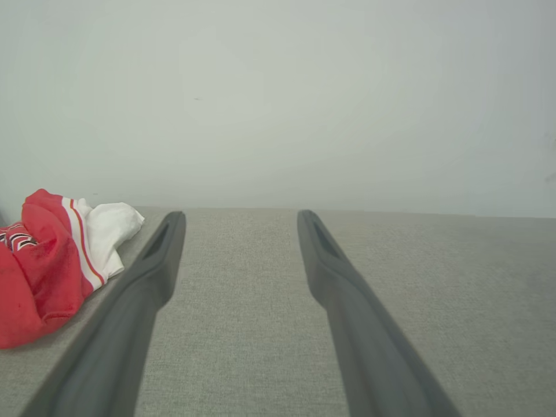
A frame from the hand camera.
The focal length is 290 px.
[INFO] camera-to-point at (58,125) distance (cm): 58.1
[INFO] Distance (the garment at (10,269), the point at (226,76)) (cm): 49.3
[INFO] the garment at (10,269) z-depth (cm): 21.4
